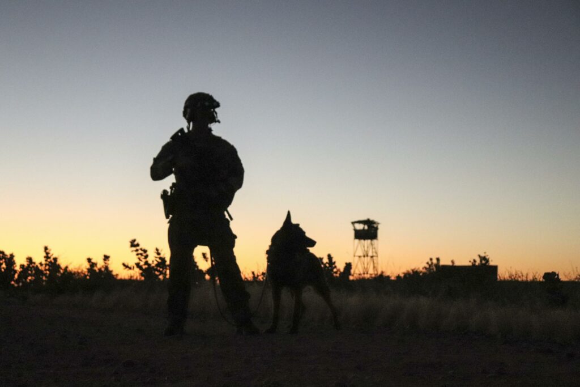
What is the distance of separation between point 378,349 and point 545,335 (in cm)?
272

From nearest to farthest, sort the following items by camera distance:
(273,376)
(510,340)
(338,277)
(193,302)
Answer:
1. (273,376)
2. (510,340)
3. (193,302)
4. (338,277)

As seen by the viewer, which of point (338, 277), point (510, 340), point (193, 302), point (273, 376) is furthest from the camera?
point (338, 277)

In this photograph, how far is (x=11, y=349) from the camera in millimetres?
6867

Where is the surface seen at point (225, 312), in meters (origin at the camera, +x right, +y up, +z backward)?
(-1.23, -2.25, -12.99)

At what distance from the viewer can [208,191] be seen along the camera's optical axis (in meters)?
9.04

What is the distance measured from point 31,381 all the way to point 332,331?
514cm

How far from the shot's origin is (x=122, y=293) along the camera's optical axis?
1527 cm

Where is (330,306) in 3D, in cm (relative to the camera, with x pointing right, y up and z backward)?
(57, -159, -968)

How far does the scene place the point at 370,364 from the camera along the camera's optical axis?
6.00m

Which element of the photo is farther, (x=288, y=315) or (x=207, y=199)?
(x=288, y=315)

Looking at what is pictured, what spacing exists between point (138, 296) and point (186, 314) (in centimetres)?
645

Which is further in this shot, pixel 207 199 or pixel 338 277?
pixel 338 277

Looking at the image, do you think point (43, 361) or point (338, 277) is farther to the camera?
point (338, 277)

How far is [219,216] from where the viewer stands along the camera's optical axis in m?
9.19

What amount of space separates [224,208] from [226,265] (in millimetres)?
760

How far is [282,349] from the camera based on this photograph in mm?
7004

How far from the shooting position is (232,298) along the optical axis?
30.1 feet

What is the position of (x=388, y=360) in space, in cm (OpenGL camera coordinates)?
(90, -153, -628)

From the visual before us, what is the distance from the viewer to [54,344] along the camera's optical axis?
7.44 m

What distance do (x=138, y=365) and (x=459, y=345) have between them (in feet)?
12.1

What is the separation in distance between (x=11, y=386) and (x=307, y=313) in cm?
704

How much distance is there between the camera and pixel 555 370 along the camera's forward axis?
579 centimetres
